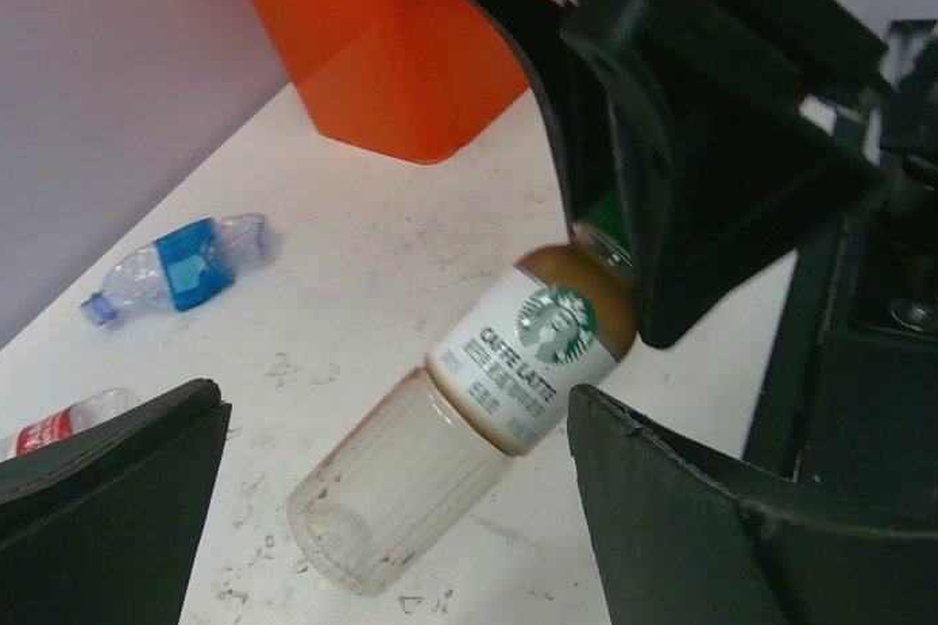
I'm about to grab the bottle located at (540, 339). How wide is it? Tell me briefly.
1.8 inches or so.
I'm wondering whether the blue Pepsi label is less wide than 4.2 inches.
yes
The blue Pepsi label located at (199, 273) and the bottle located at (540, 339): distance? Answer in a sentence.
It comes to 18.9 inches.
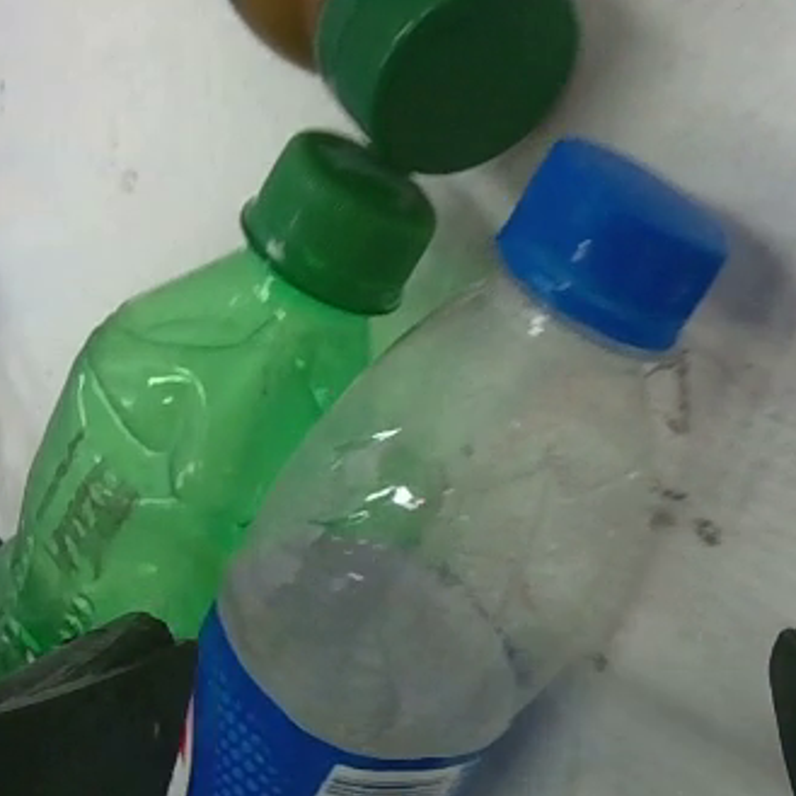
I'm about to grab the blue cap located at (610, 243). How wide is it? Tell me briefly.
1.1 inches or so.
